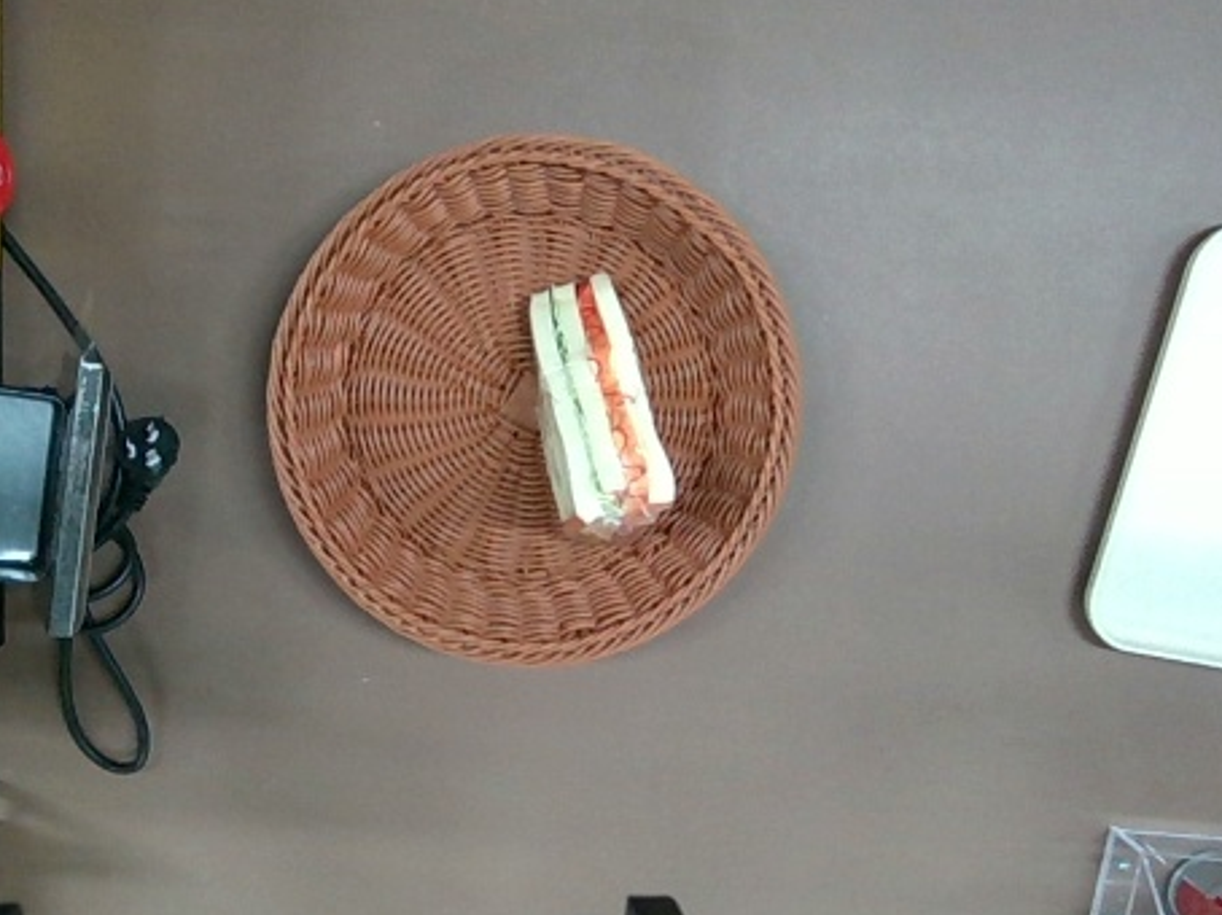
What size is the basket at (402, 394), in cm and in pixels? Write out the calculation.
True size ≈ 29.0 cm
Opposite edges: (270, 400), (798, 400)
Size in the image = 798 - 270 = 528 px
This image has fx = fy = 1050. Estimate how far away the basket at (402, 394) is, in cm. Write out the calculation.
Distance = focal length · true size / size in the image = 1050 · 29.0 / 528 = 57.7 cm
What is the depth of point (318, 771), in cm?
67.5
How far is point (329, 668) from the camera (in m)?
0.661
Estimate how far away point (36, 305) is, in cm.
61.8
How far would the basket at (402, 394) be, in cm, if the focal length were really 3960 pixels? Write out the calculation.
Distance = focal length · true size / size in the image = 3960 · 29.0 / 528 = 217.5 cm
